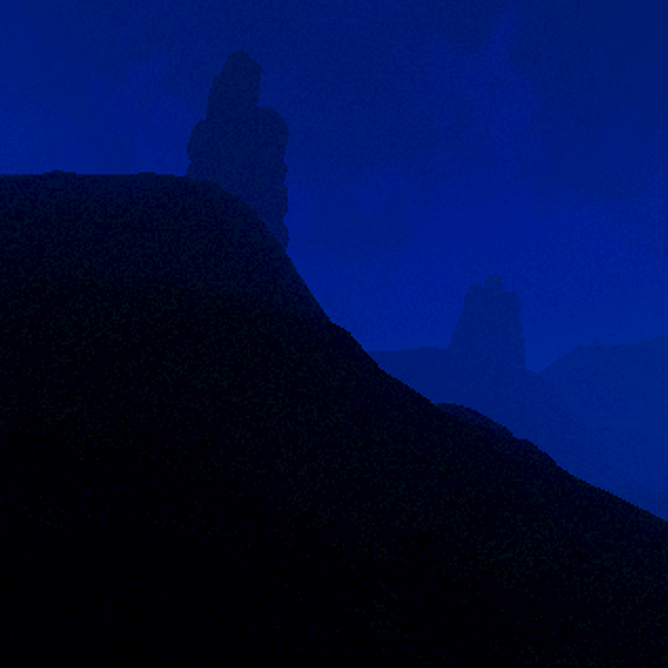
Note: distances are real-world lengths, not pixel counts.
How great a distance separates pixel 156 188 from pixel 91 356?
2550cm

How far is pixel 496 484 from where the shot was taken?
2652cm

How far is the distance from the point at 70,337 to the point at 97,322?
1460 millimetres

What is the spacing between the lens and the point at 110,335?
73.1ft

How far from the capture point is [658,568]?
25.0 metres

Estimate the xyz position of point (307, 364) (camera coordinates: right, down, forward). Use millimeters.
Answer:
(-1112, 1257, 27153)

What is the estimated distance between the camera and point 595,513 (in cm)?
2798

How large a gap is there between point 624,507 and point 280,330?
16.4m

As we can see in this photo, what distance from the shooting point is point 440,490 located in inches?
989

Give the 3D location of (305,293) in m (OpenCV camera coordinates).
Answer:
(-2.01, -2.71, 45.57)

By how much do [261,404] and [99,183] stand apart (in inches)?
1136

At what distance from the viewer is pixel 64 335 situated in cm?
2149

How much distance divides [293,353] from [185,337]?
478cm

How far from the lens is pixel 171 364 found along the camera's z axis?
2229 cm

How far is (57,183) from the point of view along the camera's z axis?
43437 mm

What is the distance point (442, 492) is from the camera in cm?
2507

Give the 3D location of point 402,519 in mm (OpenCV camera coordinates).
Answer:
(2027, 5663, 20493)
